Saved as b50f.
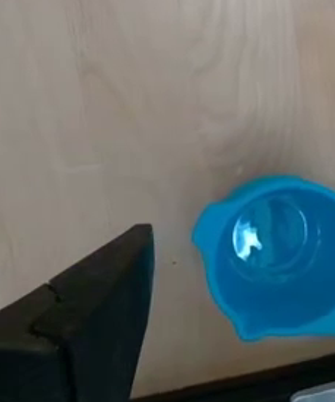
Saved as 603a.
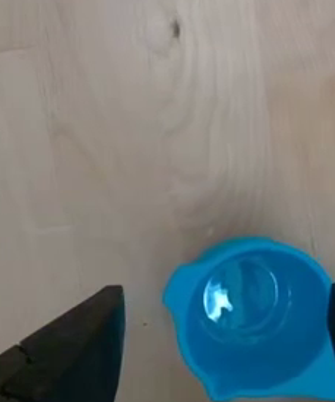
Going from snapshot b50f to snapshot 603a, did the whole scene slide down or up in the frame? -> down
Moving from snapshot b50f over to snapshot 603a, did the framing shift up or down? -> up
